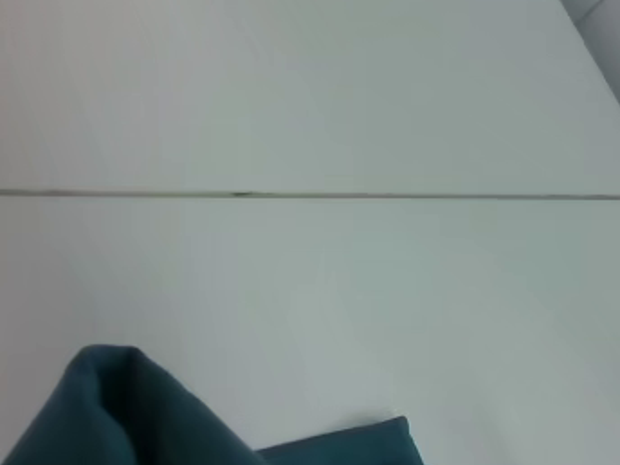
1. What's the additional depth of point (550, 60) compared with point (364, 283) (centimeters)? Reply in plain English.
It's 30.4 centimeters farther away.
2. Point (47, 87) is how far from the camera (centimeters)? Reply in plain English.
52.8 centimeters, roughly.
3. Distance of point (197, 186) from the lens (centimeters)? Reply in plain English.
It's 55.4 centimeters away.
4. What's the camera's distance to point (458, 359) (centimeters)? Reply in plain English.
The camera is 60.4 centimeters from point (458, 359).
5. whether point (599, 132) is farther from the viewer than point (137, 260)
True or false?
true
